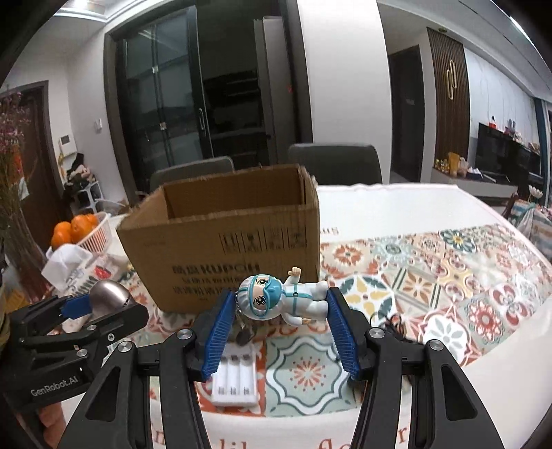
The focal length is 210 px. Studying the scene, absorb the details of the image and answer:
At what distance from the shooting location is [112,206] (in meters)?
1.380

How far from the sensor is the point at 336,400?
0.524 feet

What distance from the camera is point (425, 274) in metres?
0.282

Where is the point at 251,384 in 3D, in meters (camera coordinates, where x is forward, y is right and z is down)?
(0.178, -0.028, 0.148)

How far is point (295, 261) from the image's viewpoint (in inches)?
8.22

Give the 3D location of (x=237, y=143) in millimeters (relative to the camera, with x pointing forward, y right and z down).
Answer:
(1588, -341, -764)

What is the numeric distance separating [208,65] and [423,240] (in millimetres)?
1751

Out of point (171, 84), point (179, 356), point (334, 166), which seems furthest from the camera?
point (171, 84)

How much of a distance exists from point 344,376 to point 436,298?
0.181 metres

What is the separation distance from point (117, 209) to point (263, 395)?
1863mm

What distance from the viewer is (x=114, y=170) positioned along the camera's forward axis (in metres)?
1.324

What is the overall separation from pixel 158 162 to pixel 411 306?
1.816 m

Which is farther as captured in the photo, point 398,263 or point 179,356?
point 398,263

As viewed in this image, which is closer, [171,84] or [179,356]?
[179,356]

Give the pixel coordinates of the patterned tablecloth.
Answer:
(431,276)

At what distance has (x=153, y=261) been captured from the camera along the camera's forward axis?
0.211 meters

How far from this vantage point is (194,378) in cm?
6.0

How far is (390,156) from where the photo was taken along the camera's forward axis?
1.337 metres
